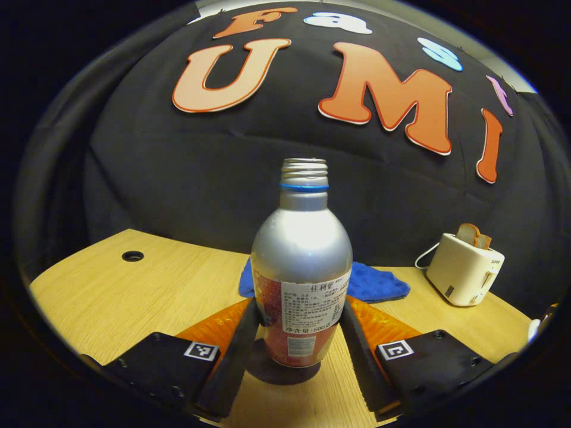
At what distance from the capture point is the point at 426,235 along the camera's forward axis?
43.0 cm

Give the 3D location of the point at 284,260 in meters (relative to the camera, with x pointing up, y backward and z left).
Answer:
(-0.024, -0.086, 0.001)

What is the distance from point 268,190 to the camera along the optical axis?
0.38 metres

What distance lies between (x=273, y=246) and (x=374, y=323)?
79 mm

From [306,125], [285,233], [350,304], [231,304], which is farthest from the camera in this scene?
[306,125]

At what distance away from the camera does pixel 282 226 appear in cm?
9.2

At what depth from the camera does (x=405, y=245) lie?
0.45 meters

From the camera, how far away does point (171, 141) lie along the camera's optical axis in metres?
0.35

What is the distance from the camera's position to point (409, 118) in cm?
31.4

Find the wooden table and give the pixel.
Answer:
[122,291]

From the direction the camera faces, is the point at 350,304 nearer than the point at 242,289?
Yes

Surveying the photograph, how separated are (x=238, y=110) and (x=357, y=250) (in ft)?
1.50

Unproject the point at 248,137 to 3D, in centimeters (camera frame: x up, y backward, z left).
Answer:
(17.3, -34.5, 7.4)

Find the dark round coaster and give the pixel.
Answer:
(283, 371)

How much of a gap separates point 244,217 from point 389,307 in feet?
1.20

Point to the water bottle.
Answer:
[301, 261]

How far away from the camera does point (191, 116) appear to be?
0.33m

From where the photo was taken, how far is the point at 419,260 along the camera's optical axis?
457 millimetres

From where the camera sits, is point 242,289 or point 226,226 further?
point 226,226

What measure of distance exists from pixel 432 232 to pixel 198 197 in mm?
619
